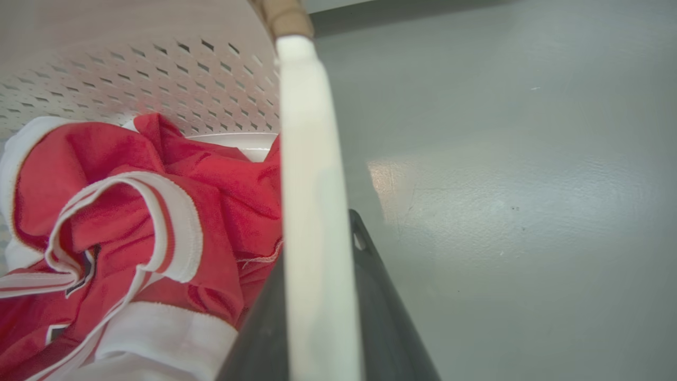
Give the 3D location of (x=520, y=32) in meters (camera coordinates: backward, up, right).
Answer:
(-0.222, 0.158, 0.158)

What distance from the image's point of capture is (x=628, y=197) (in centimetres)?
20.2

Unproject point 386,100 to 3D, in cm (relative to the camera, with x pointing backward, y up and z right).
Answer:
(-20.3, 8.7, 3.6)

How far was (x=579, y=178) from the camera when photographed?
0.21 meters

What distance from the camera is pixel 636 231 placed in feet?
0.65

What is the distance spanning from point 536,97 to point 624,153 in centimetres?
8.5

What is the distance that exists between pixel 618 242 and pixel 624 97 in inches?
4.90

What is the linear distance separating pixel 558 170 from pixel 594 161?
0.102ft

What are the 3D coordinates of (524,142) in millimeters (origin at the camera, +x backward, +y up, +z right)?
(-221, 60, 157)

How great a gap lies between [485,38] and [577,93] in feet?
0.31

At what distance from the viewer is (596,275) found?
7.86 inches

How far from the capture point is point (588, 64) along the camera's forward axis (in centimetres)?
22.1

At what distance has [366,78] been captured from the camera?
203 mm

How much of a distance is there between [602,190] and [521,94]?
104 millimetres

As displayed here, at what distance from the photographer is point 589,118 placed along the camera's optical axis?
217mm

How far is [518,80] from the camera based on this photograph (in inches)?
8.98

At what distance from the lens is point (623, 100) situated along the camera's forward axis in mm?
211

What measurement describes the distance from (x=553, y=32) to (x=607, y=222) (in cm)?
17.5
